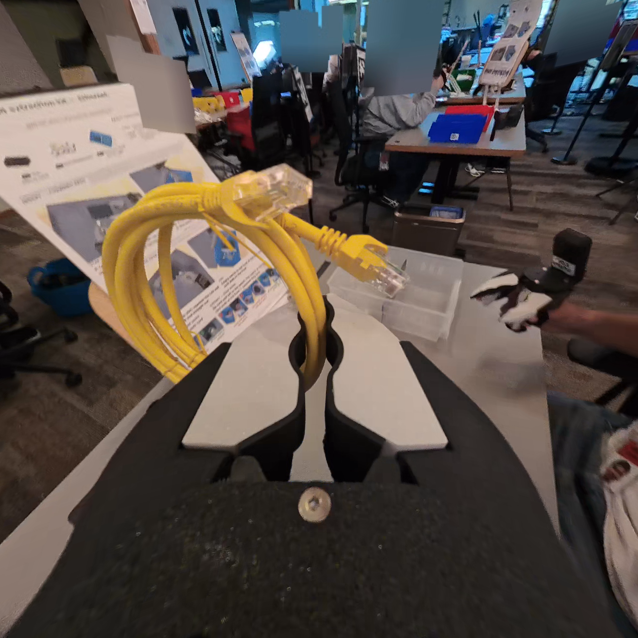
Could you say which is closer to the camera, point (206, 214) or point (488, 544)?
point (488, 544)

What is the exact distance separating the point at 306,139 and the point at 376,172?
1.83m

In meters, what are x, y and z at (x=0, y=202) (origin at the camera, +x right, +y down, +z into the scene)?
(-3.836, -1.405, 3.221)

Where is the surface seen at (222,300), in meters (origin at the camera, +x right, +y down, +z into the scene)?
(-0.175, -0.033, 0.484)

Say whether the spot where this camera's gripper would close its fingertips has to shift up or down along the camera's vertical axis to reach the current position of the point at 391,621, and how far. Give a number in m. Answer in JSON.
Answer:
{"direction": "down", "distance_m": 0.052}

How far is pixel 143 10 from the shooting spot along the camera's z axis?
4.04m

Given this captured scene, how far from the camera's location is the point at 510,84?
2326 millimetres

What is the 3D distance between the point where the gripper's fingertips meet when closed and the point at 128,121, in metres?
0.51

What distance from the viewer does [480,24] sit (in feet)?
12.61

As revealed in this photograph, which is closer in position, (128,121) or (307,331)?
(307,331)

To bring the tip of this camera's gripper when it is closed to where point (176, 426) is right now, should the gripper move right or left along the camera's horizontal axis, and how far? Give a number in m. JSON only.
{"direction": "left", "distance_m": 0.034}

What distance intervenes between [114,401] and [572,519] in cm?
170.3

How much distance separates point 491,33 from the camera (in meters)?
3.61

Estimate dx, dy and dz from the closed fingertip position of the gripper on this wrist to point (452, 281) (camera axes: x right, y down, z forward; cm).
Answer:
(35.8, -9.0, 57.0)

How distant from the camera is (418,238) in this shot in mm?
1775

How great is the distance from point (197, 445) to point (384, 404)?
0.156 ft

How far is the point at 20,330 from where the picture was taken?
5.253 ft

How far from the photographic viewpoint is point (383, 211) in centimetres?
262.4

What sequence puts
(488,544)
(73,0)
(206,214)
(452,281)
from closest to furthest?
1. (488,544)
2. (206,214)
3. (452,281)
4. (73,0)

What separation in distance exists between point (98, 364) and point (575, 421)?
6.629ft

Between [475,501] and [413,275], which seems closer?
[475,501]

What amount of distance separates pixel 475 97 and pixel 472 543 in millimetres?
3119

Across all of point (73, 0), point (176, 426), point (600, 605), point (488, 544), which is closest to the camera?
point (488, 544)

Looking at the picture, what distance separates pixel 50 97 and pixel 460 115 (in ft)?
6.08

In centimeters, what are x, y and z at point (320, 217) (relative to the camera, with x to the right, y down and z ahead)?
(1.8, -99.6, 261.8)

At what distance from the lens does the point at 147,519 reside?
0.05 m

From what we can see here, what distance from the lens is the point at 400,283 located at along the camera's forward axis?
3.90 inches
